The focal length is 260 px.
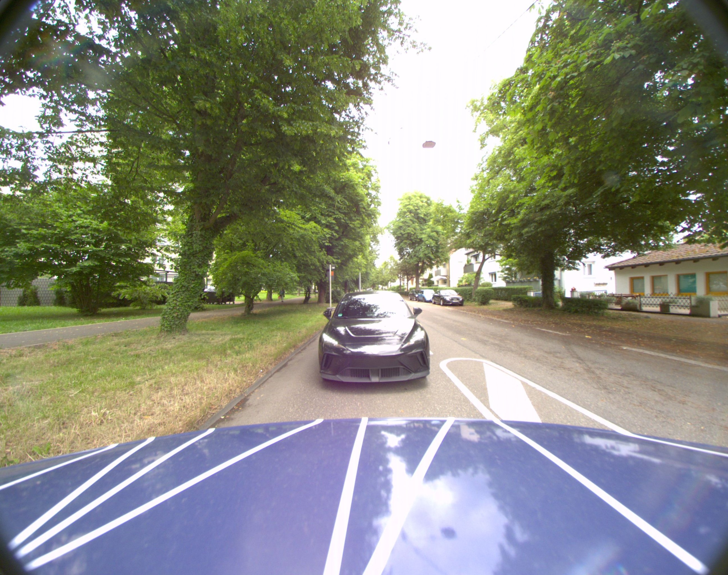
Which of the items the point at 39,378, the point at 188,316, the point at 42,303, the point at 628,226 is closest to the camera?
the point at 39,378

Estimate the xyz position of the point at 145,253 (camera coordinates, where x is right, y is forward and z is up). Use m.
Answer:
(-13.36, 15.52, 2.25)

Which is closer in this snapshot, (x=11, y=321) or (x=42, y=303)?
(x=11, y=321)

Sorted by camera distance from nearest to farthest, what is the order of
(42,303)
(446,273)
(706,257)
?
(706,257) < (42,303) < (446,273)

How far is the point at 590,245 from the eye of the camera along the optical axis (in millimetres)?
14571

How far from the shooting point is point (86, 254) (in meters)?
11.0

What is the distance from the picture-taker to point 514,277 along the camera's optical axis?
2688cm

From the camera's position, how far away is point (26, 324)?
963cm

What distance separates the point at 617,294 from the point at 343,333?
70.7 feet

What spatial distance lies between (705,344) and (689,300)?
22.7 ft

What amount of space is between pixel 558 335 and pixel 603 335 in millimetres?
1448

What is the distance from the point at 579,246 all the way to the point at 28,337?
77.4 ft

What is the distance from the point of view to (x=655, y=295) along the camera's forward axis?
15037mm

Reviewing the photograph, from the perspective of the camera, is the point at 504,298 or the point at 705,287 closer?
the point at 705,287

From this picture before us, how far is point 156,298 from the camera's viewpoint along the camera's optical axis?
2011 centimetres

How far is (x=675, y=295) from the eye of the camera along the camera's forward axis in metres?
14.1

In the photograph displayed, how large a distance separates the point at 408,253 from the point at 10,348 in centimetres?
4400

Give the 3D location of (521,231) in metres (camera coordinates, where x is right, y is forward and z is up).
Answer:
(6.31, 10.35, 2.38)

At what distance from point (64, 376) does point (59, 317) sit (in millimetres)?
14151

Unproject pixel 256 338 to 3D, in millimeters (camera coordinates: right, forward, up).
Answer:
(-3282, 7735, -1441)

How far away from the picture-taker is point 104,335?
8.01m

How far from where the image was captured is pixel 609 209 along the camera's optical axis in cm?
1067
